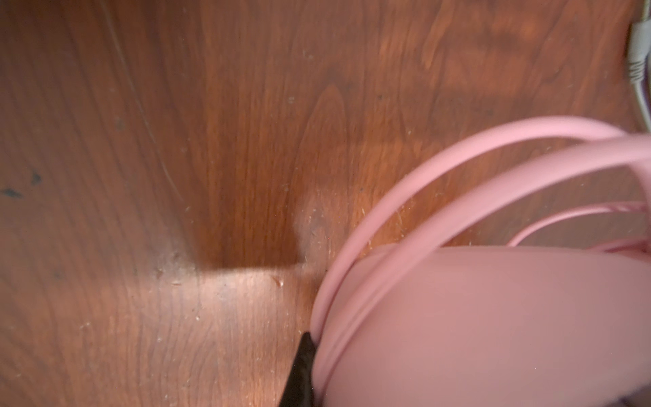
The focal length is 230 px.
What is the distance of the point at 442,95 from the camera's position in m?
0.11

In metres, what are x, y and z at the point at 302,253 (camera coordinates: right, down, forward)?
(-0.009, 0.021, 0.118)

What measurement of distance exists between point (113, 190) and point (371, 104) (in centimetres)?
10.7

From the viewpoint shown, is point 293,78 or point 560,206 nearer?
point 293,78

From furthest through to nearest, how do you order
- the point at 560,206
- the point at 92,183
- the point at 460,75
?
the point at 560,206 → the point at 460,75 → the point at 92,183

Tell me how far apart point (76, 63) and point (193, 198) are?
0.161ft

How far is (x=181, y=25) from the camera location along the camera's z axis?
0.07 meters

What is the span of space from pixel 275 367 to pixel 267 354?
0.01 m

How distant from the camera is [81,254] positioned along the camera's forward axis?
8.6cm

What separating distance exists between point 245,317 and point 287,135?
89 mm

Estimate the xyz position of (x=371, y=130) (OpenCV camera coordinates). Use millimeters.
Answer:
(24, -35, 107)

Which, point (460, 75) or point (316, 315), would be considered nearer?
point (316, 315)

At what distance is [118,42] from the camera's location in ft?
0.23

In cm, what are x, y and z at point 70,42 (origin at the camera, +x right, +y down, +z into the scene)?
(-7.3, -4.6, 6.7)

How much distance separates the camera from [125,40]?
2.78 inches

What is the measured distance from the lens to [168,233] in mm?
94

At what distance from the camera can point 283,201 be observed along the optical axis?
0.344ft

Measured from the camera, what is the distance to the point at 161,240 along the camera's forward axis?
0.09m

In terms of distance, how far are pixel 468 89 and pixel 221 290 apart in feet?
0.51

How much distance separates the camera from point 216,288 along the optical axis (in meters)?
0.11

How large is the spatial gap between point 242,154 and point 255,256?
45mm

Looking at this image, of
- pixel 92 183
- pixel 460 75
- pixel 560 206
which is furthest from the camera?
pixel 560 206

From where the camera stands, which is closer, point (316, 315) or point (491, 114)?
point (316, 315)
